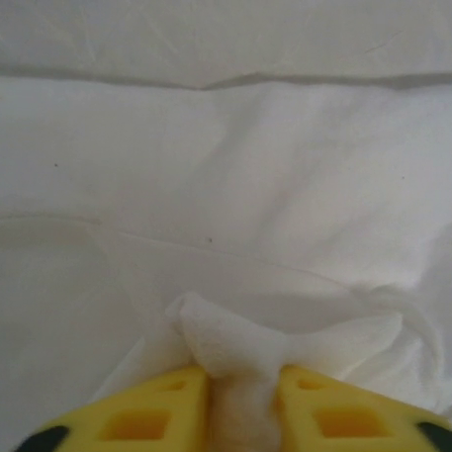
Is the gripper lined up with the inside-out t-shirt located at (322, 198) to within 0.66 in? no
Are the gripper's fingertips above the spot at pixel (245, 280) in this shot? No.
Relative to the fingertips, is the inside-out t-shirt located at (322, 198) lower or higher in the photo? Higher.
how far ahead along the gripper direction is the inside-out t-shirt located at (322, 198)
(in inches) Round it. Roughly 2 in.
